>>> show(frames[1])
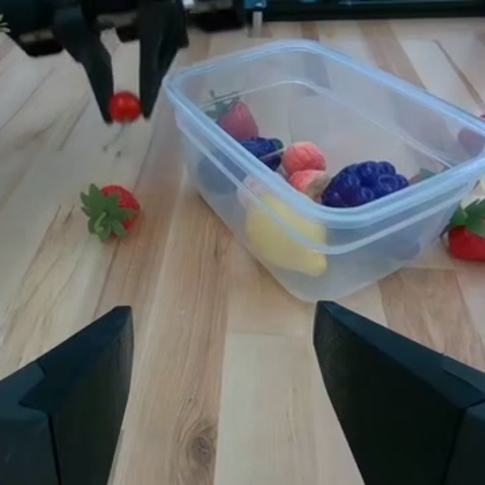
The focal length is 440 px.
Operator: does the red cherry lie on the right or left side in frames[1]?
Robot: left
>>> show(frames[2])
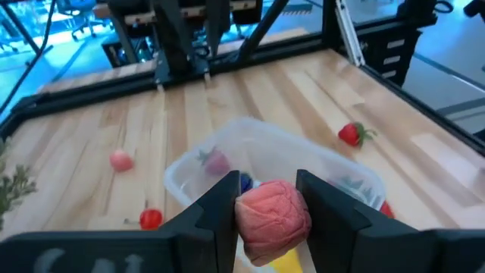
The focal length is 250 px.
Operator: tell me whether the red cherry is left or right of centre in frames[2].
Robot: left
